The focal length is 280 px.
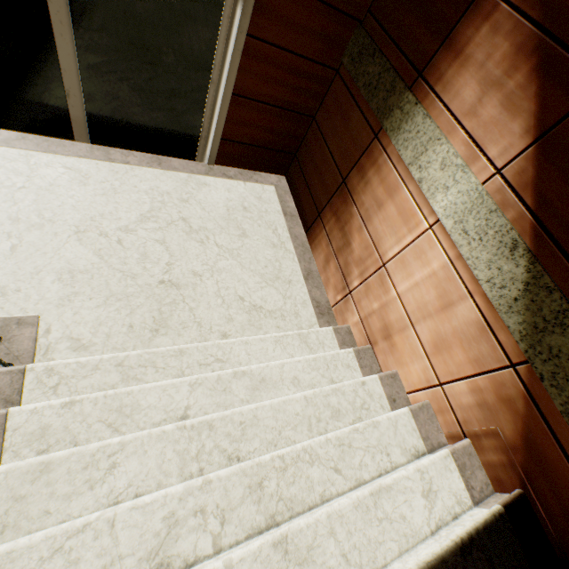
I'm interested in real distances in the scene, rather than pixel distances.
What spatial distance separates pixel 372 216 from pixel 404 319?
3.07ft

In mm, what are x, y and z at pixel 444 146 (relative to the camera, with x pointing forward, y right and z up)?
(1902, 1067, 924)

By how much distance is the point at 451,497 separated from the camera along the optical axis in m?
1.59

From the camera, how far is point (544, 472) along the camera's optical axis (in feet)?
4.95

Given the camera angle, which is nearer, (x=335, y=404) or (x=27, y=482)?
(x=27, y=482)

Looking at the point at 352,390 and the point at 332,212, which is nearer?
the point at 352,390

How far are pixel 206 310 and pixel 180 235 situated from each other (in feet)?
2.74

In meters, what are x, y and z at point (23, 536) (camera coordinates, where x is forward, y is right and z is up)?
(1.15, -1.05, -1.01)

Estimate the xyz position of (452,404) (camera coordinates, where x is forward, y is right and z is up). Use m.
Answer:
(1.93, 1.15, -0.82)

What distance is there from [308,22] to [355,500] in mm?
3487

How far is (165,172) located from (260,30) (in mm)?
1591

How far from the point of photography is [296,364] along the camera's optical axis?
2.20 meters

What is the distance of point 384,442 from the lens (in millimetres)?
1786

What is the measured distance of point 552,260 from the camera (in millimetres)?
1452

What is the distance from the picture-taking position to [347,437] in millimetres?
1704

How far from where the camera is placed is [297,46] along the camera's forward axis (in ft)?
8.52

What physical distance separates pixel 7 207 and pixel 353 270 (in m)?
2.95

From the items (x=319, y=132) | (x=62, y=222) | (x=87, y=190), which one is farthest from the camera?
(x=319, y=132)

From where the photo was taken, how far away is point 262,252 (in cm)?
309

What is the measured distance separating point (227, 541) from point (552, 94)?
2.64 m

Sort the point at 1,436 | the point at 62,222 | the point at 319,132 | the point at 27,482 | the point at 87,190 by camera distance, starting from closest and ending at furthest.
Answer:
the point at 27,482, the point at 1,436, the point at 62,222, the point at 87,190, the point at 319,132

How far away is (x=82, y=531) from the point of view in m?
1.10

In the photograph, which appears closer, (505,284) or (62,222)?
(505,284)
